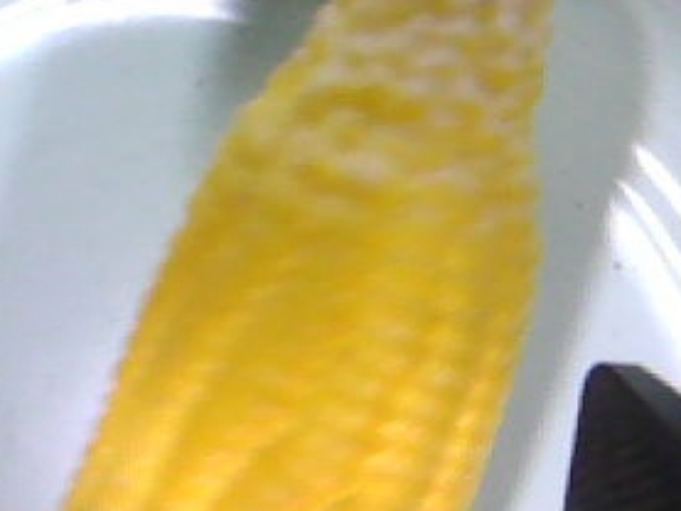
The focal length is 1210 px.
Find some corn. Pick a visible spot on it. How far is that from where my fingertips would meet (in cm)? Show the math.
Where the fingertips would meet: pixel (242, 442), depth ≈ 12.0 cm
Corn: pixel (335, 357), depth ≈ 12.0 cm
Forward = object depth − fingertip depth = 12.0 − 12.0 = 0.0 cm
Right of the fingertips ≈ 0.9 cm
Down from the fingertips ≈ -0.8 cm
Straight-line distance = √(forward² + right² + down²) = √(0.0² + 0.9² + (-0.8)²) = 1.2 cm
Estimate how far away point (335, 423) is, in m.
0.121
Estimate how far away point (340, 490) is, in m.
0.122
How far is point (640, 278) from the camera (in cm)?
15.5
